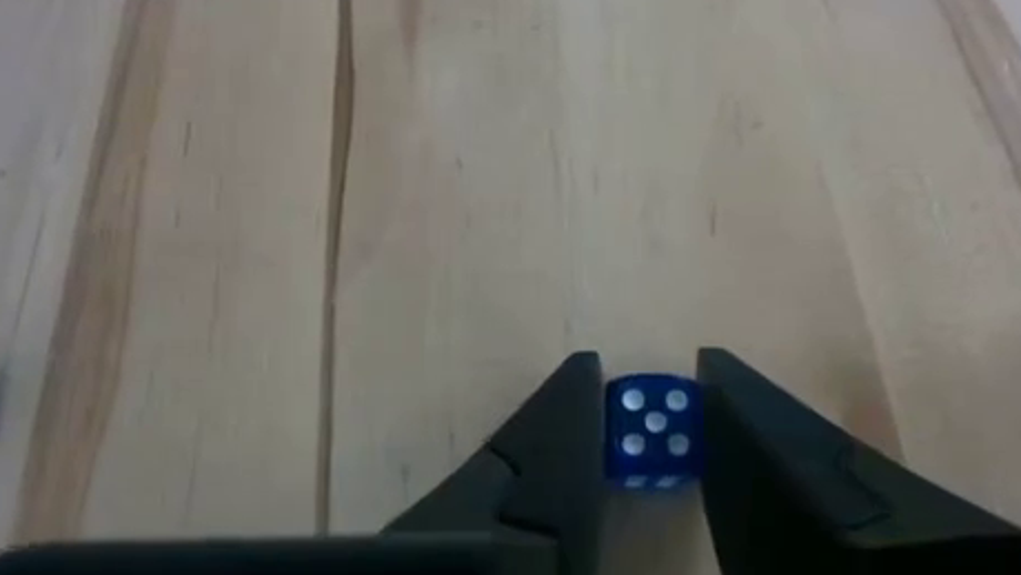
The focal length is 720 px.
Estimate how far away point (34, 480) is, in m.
0.105
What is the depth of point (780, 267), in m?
0.121
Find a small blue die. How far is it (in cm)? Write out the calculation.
Pixel: (653, 398)
Opposite edges: (653, 374), (653, 489)
Size in the image = 489 - 374 = 115 px
Physical size ≈ 1.6 cm
Depth = focal length × physical size / size in the image = 720 × 1.6 / 115 = 10.0 cm
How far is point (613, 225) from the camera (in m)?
0.124
